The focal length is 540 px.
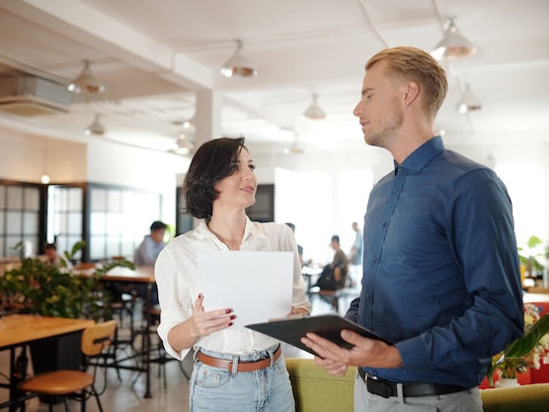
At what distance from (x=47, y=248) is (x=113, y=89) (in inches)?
115

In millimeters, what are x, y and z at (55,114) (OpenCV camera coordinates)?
(-3609, -1515, 8960)

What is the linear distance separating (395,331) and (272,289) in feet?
1.19

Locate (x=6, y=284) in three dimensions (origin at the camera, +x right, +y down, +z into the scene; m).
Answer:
(-2.53, 0.74, 5.13)

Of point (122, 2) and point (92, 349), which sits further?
point (122, 2)

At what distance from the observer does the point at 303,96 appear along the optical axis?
9.76 metres

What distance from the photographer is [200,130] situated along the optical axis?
316 inches

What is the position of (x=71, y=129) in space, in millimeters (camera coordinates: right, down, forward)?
(-4517, -1693, 12086)

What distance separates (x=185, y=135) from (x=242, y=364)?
993cm

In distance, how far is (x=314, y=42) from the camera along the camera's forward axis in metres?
6.83

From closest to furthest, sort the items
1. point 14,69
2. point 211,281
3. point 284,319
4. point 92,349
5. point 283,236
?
point 284,319 → point 211,281 → point 283,236 → point 92,349 → point 14,69

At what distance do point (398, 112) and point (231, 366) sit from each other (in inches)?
38.0

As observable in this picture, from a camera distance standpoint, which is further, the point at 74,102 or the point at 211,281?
the point at 74,102

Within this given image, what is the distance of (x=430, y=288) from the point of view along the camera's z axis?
4.63ft

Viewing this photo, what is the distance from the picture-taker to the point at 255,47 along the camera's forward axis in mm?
6950

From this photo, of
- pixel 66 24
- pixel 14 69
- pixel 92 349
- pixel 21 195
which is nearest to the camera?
pixel 92 349

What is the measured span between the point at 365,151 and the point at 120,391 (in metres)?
11.2

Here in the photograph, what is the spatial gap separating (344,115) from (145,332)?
23.2ft

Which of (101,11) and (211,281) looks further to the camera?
(101,11)

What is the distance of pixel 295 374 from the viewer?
7.49ft

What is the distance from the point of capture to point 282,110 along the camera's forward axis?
35.9 feet

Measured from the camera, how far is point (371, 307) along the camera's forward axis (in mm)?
1536

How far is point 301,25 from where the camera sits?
6.18 m
